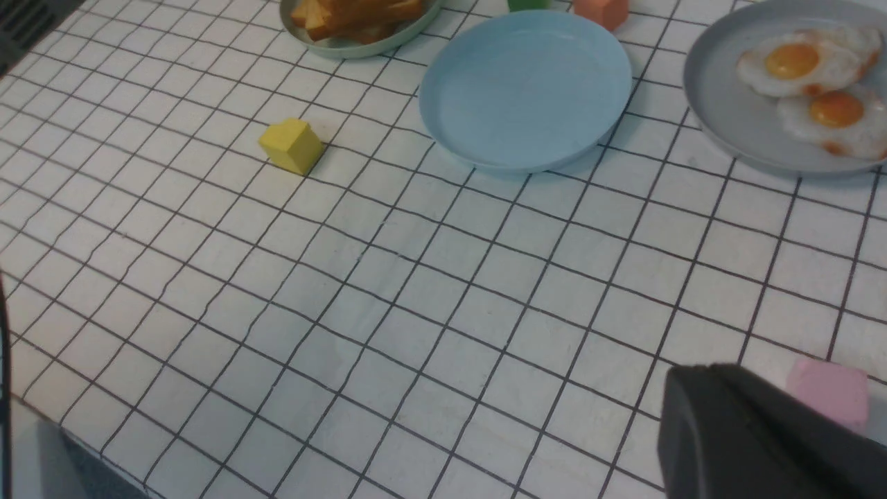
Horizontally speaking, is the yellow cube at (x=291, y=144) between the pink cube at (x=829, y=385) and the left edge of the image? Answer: yes
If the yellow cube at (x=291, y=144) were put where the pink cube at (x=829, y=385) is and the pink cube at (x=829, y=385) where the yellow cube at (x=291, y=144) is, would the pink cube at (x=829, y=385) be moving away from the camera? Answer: yes
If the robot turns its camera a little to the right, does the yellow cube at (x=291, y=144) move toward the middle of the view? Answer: no
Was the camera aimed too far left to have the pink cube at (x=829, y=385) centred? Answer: yes
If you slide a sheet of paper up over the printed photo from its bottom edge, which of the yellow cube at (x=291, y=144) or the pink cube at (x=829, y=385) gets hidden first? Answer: the pink cube
